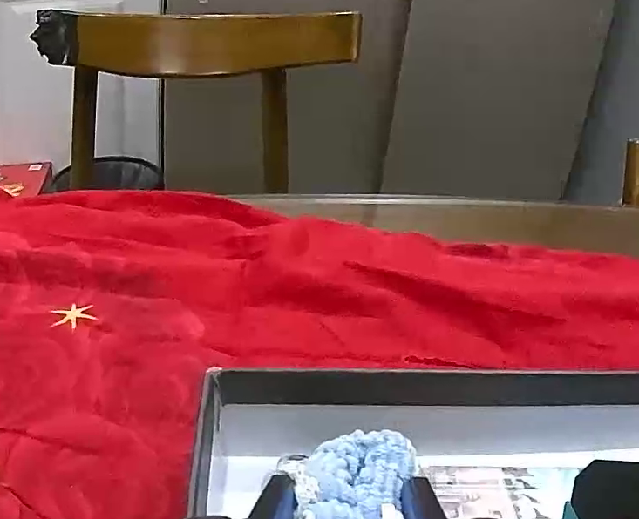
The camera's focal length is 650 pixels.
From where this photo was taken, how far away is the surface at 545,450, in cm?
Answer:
approximately 22 cm
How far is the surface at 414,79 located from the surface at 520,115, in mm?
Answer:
approximately 264 mm
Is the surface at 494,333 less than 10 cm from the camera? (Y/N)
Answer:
N
